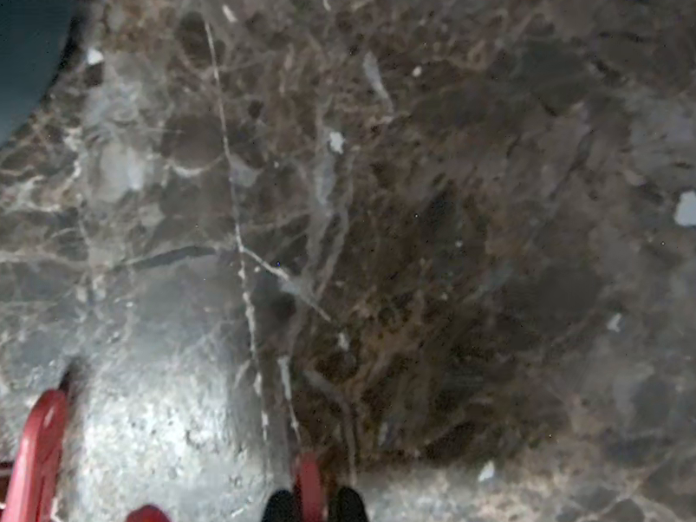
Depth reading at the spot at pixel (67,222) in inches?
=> About 4.6 inches
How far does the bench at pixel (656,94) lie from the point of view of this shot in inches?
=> About 4.3 inches
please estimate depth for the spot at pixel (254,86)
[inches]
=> About 4.3 inches
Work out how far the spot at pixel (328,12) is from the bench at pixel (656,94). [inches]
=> About 2.4 inches
